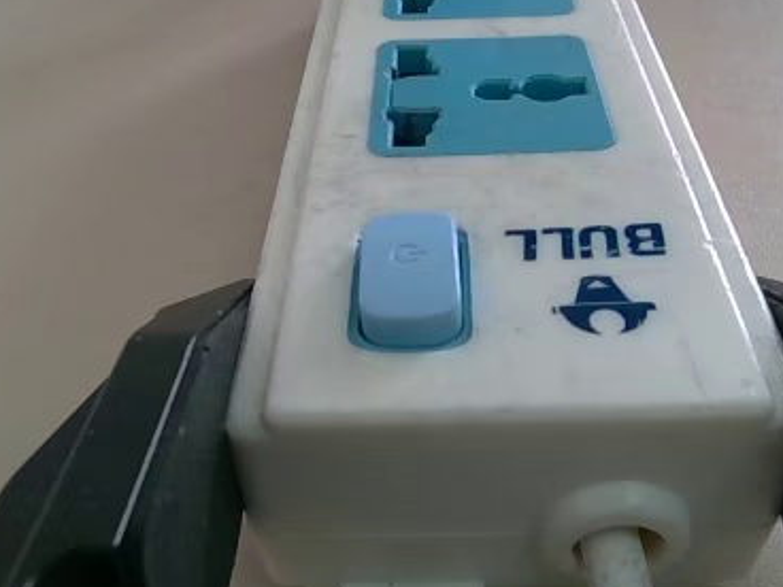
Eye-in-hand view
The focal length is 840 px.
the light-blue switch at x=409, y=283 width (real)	0.4 inches
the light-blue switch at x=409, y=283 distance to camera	3.4 inches
